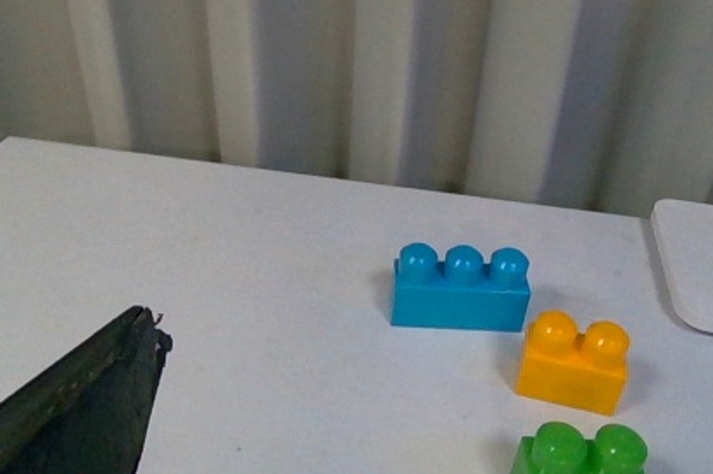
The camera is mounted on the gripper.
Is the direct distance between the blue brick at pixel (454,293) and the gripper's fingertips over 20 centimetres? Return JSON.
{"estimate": true}
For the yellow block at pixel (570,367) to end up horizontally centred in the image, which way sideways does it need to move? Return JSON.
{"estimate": "left"}
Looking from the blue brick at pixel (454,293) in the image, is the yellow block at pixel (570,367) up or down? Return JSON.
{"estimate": "down"}
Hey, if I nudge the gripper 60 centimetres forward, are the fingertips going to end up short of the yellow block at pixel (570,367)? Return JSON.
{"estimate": false}
